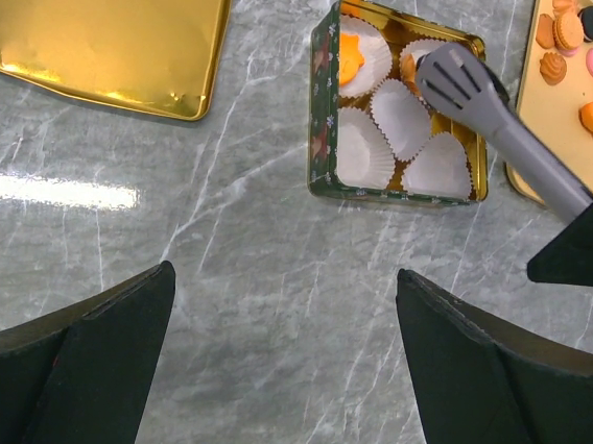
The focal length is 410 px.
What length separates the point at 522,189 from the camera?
0.478 metres

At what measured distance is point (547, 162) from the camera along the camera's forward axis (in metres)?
0.263

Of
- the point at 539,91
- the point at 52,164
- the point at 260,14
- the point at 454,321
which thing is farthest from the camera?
the point at 539,91

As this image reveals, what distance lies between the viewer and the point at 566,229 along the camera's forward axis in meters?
0.237

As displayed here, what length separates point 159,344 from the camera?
0.136 m

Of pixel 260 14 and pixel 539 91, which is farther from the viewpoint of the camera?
pixel 539 91

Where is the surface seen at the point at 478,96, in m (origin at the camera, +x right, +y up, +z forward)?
(0.133, 0.092, 0.296)

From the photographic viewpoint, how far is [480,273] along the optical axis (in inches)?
17.90

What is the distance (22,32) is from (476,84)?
1.107ft

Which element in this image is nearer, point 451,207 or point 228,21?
point 228,21

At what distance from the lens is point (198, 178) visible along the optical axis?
343mm

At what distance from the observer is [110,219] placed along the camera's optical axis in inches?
12.37

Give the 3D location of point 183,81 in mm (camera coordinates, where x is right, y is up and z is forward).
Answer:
(-94, 117, 342)

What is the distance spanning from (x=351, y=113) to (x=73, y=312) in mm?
317

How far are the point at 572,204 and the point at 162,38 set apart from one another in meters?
0.330

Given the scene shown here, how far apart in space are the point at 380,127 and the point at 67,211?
0.887 ft

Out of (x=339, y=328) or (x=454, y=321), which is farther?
(x=339, y=328)

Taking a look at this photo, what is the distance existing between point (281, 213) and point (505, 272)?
284 mm

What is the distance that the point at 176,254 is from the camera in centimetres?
33.1

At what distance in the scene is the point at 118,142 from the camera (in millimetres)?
321

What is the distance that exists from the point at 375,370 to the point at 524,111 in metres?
0.365

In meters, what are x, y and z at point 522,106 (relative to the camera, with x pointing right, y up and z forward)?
(0.278, 0.142, 0.497)

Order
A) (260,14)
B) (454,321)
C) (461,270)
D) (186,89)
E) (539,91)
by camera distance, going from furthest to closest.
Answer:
(539,91)
(461,270)
(260,14)
(186,89)
(454,321)
